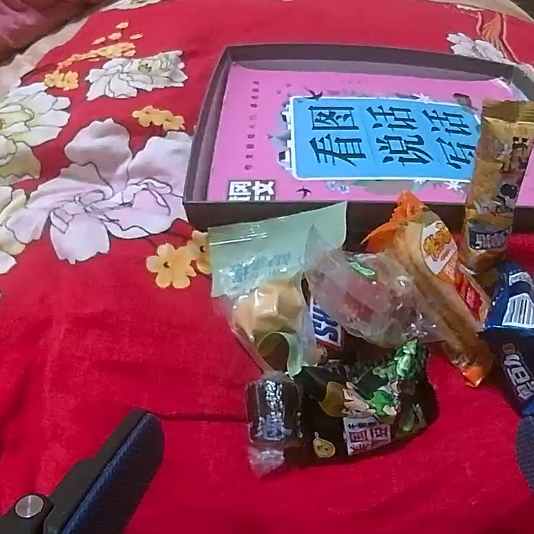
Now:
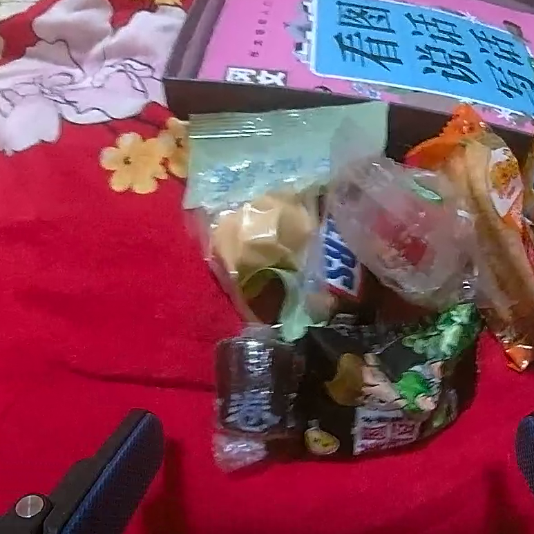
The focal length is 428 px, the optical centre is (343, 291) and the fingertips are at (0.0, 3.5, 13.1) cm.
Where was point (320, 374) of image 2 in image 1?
[315, 397]
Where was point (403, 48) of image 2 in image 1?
[366, 142]
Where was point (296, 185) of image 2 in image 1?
[288, 273]
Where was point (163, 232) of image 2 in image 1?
[198, 314]
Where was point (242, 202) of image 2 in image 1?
[252, 289]
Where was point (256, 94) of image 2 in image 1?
[253, 208]
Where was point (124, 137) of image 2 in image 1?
[161, 248]
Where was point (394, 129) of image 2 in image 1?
[354, 221]
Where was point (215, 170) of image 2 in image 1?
[231, 266]
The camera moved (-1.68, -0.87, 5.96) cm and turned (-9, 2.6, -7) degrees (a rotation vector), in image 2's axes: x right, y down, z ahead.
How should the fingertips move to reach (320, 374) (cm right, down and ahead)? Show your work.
Match in image 1: (315, 397)
Lens distortion: small
With the camera's turn undone = (315, 397) rotated by (9, -2.6, 7) degrees = (288, 323)
Shift in y = 323 - 374 = -51 px
Pixels from centre = 323 - 291 = 32 px
Depth = (focal length * move down - pixels from centre * move ahead) / shift = (428 * (-0.87) - 32 * 5.96) / (-51) = (-372.36 - 190.72) / (-51) = -563.08 / (-51) = 11.0 cm
Right of the camera = (x - centre x) * depth / focal length = (320 - 343) * 11.0 / 428 = -0.6 cm
Down from the camera = (y - centre y) * depth / focal length = (374 - 291) * 11.0 / 428 = 2.1 cm
From the fingertips = (right, down, depth) - fingertips = (-0.6, 2.1, 11.0) - (0.0, 3.5, 13.1) = (-0.6, -1.4, -2.1) cm
Between the fingers? maybe
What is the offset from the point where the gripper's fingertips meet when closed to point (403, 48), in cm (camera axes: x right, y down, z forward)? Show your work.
Match in image 1: (366, 142)
Lens distortion: too large to triangulate
Depth ≈ 23.1 cm
Right of the camera ≈ 3.7 cm
Down from the camera ≈ -15.0 cm
From the fingertips = (right, down, depth) - fingertips = (3.7, -15.0, 23.1) - (0.0, 3.5, 13.1) = (3.7, -18.5, 10.0) cm
Between the fingers? no
